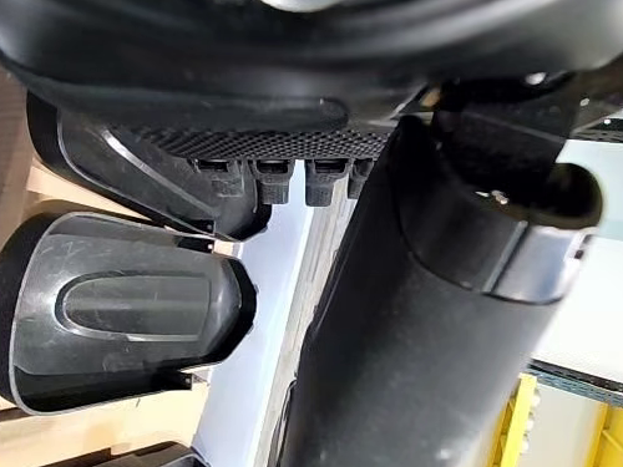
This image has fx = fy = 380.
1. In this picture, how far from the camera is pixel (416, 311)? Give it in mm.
66
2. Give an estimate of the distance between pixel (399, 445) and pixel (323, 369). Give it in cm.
2
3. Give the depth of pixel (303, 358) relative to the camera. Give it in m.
0.09
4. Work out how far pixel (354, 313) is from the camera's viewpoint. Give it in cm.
7
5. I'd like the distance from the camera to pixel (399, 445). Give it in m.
0.08
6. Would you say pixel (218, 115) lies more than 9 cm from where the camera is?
no
